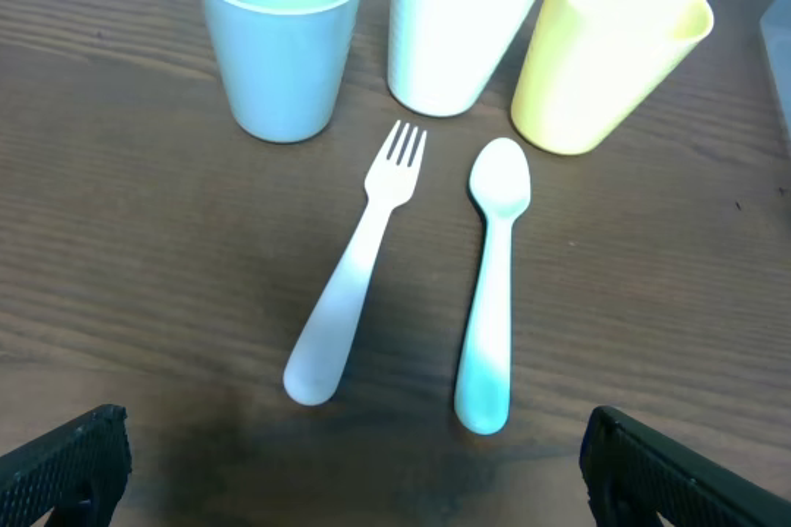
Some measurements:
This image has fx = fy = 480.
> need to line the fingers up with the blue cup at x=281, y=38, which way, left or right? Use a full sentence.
The blue cup at x=281, y=38 is positioned to the gripper's left.
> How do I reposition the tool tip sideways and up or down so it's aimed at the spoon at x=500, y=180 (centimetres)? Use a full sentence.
The alignment correction needed for the spoon at x=500, y=180 in the gripper's frame is 8.1 centimetres right and 0.1 centimetres up.
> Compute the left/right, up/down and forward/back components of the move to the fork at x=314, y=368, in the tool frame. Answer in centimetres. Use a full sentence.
Move the gripper 1.3 centimetres left, 5.0 centimetres down and 8.4 centimetres forward.
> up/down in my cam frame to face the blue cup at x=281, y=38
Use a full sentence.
For the fingers to point right at the blue cup at x=281, y=38, the wrist-cam view says move up.
